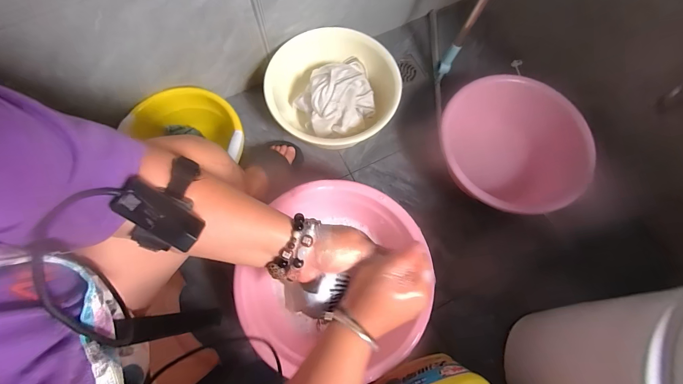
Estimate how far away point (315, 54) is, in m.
0.769
